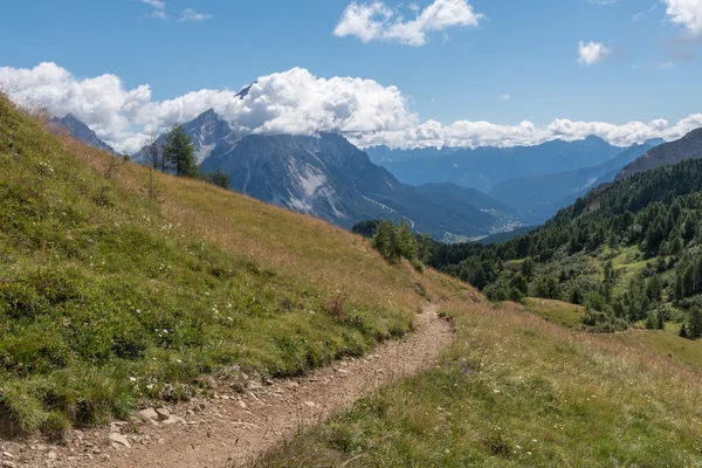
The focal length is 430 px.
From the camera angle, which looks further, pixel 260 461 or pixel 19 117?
pixel 19 117

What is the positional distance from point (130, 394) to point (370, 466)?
4707mm

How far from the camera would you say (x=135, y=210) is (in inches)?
657

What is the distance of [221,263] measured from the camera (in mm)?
15133

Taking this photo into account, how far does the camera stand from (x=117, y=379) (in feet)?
27.0

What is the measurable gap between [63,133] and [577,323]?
63.6m

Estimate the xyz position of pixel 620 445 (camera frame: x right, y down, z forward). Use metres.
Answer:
(6.32, 4.95, 9.98)

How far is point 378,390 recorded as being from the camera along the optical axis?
10141 mm

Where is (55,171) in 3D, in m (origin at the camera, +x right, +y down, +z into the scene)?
(-10.52, -2.23, 15.16)

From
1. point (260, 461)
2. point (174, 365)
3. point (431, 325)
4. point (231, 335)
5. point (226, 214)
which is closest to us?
point (260, 461)

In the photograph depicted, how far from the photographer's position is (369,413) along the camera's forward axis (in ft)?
29.3

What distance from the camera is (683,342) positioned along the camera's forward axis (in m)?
63.2

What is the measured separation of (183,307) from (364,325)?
6615 millimetres

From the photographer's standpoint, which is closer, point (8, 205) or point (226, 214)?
point (8, 205)

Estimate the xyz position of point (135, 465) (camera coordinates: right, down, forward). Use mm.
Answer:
(-3440, 3682, 6789)

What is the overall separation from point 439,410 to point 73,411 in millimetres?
7345

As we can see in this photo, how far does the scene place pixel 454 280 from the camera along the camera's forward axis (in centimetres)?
4581

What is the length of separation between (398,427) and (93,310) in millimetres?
7097

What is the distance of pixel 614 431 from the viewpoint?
1074cm

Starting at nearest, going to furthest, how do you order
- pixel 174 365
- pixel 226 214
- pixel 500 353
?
pixel 174 365 → pixel 500 353 → pixel 226 214

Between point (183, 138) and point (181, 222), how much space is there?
62340 mm

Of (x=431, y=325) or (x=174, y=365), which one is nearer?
(x=174, y=365)

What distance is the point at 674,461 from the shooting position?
9750 mm
